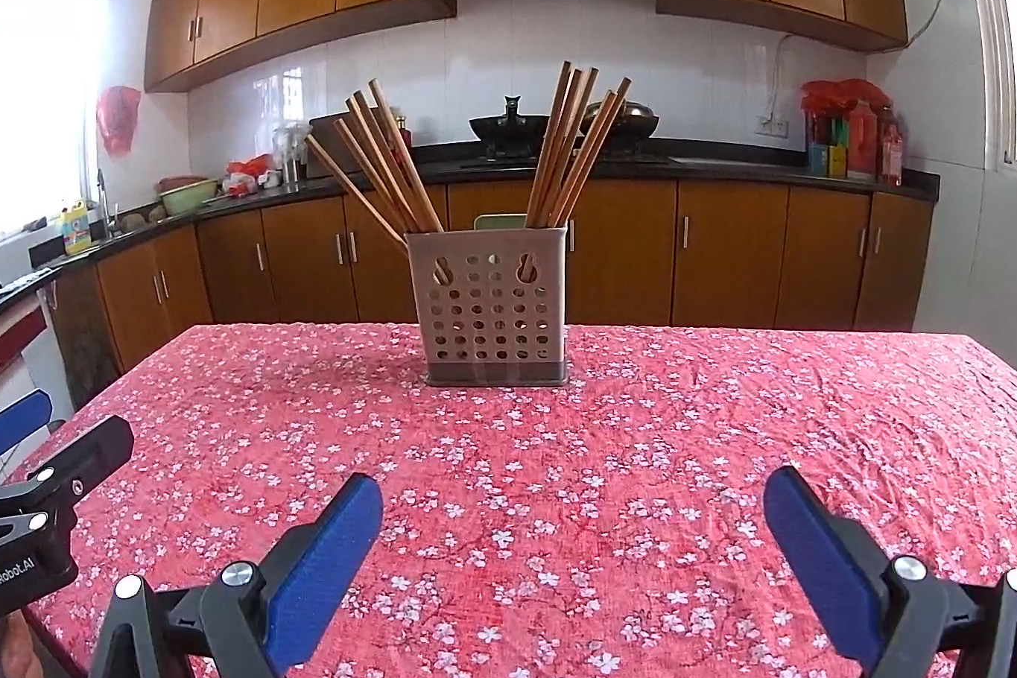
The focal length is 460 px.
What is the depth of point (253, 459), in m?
0.30
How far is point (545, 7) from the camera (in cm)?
164.9
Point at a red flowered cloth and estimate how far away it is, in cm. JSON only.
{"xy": [577, 629], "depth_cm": 19.7}
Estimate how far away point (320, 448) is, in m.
0.32
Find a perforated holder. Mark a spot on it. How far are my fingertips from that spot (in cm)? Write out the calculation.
Where the fingertips would meet: at (578, 469), depth: about 12.9 cm
Perforated holder: at (486, 290), depth: about 38.0 cm
Forward = object depth - fingertip depth = 38.0 - 12.9 = 25.1 cm
Right of the fingertips: about -7.5 cm
Down from the fingertips: about -8.0 cm
Total distance = sqrt(forward^2 + right^2 + down^2) = sqrt(25.1^2 + (-7.5)^2 + (-8.0)^2) = 27.4 cm
